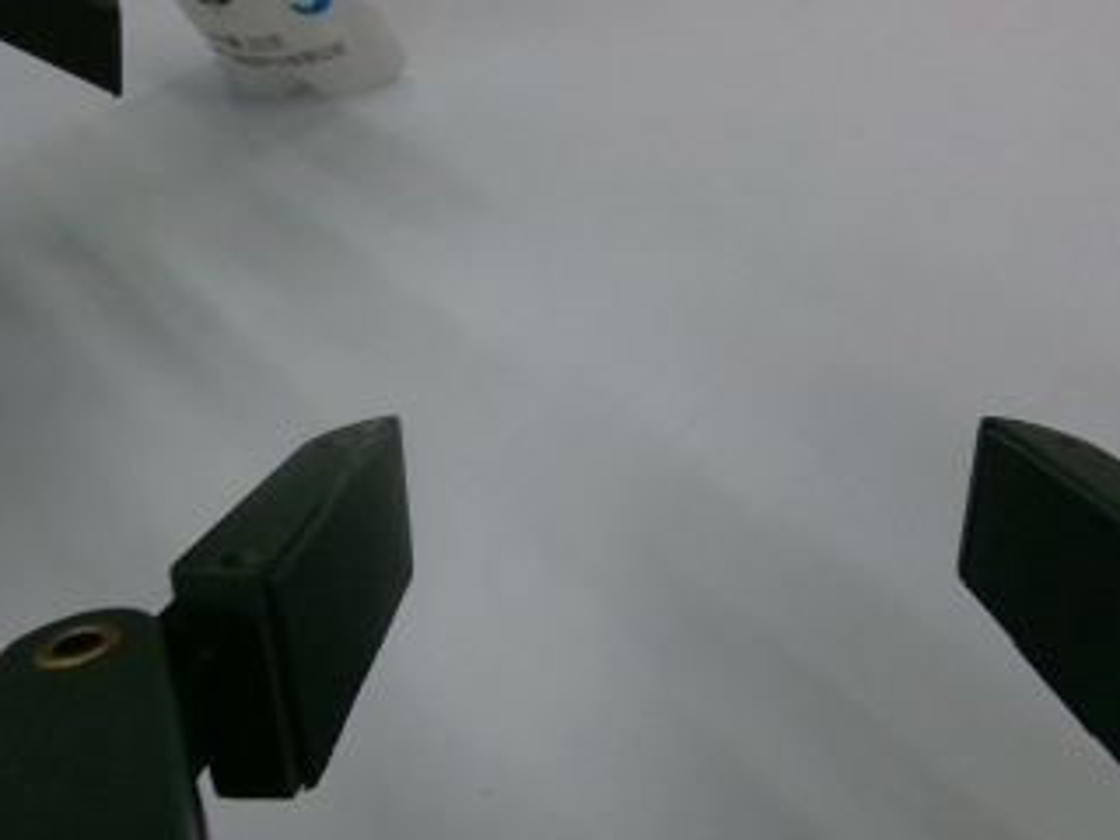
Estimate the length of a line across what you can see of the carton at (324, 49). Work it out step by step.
Actual span ≈ 6.9 cm
Edge pixels: (215, 49), (400, 49)
Apparent span = 400 − 215 = 185 px
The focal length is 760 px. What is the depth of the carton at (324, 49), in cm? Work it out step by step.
Distance from the camera = focal length × actual span ÷ apparent span = 760 × 6.9 ÷ 185 = 28.3 cm
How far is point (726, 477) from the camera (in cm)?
18.6
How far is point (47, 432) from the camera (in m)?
0.223
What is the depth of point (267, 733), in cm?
6.6
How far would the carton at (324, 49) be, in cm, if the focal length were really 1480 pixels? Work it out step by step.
Distance from the camera = focal length × actual span ÷ apparent span = 1480 × 6.9 ÷ 185 = 55.2 cm
